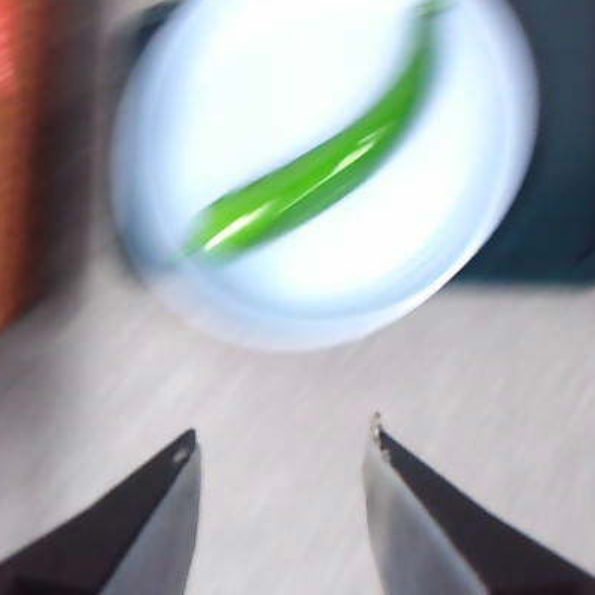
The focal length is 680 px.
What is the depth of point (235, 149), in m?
0.363
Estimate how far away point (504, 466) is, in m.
0.305
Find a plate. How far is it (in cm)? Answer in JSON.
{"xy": [287, 47], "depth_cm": 35.4}
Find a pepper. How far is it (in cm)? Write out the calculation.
Pixel: (274, 205)
Opposite edges: (218, 258), (434, 52)
Size in pixels = √((434 − 218)² + (258 − 52)²) = 298 px
Real size ≈ 14.3 cm
Depth = focal length × real size / size in pixels = 680 × 14.3 / 298 = 32.6 cm
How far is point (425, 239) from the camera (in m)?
0.319
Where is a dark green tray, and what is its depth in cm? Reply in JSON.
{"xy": [567, 229], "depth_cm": 30.0}
